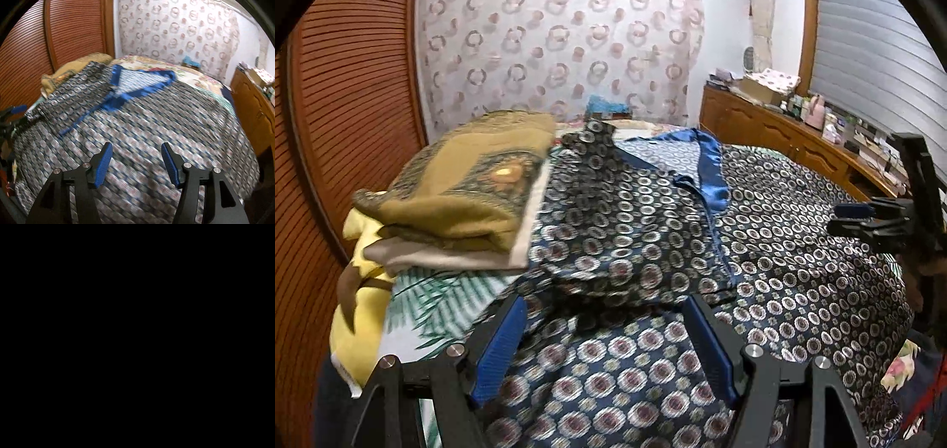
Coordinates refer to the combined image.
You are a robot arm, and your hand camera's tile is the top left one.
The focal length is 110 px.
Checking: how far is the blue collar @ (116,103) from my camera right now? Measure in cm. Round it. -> 22
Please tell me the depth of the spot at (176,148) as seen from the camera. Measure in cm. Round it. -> 15
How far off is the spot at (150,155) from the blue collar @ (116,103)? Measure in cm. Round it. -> 13
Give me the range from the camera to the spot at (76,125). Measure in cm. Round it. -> 18
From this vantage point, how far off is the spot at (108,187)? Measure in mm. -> 112
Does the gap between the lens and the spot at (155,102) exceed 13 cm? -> yes
